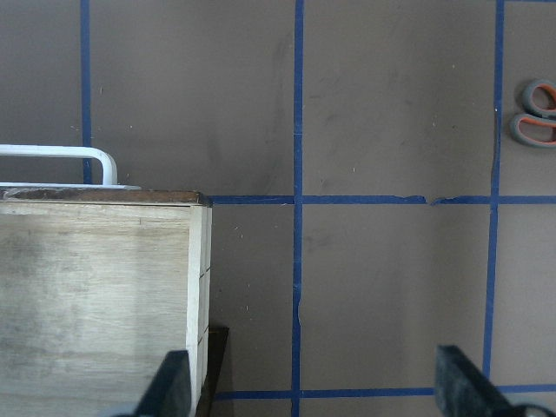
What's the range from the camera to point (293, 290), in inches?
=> ~19.0 inches
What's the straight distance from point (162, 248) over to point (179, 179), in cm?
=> ~13.3 centimeters
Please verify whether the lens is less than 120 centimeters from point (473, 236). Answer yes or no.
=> Yes
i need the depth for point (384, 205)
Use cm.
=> ~48.0 centimeters
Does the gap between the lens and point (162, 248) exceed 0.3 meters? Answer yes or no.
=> Yes
